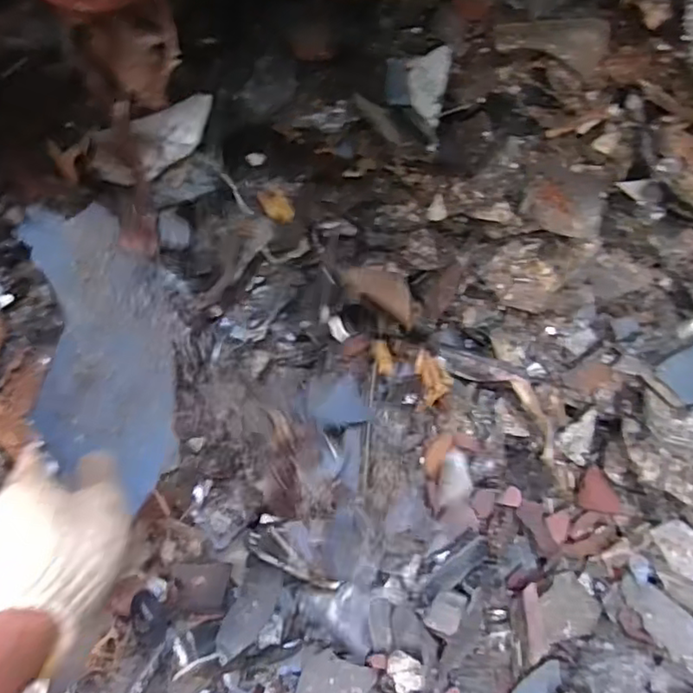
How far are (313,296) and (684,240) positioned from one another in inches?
17.88

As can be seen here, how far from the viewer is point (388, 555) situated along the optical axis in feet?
2.57

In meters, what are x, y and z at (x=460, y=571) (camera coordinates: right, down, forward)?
(0.139, 0.272, 0.776)

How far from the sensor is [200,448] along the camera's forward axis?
78.7cm

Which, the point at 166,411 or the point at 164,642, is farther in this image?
the point at 164,642

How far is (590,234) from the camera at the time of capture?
2.373ft

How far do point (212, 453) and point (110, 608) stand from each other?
0.663 ft

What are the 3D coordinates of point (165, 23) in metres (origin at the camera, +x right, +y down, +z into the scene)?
(-0.118, -0.210, 0.389)

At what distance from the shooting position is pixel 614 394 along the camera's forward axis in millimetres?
778

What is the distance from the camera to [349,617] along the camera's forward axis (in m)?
0.76

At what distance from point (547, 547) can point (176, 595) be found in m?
0.46

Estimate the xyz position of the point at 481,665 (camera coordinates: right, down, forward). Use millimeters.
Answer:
(160, 376, 762)

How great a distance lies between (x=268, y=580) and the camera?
78.8 centimetres

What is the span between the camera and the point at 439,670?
0.76 metres

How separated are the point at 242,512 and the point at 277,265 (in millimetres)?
310

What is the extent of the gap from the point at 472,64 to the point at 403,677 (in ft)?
2.32

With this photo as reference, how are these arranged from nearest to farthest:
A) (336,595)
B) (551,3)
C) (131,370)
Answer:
(131,370)
(551,3)
(336,595)

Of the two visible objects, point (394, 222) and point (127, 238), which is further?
point (394, 222)

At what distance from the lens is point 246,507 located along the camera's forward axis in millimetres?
788

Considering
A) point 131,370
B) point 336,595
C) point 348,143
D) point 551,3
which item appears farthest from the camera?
point 336,595

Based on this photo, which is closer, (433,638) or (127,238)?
(127,238)

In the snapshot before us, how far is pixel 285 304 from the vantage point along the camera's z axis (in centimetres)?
80.7

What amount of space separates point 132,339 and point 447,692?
1.836 feet
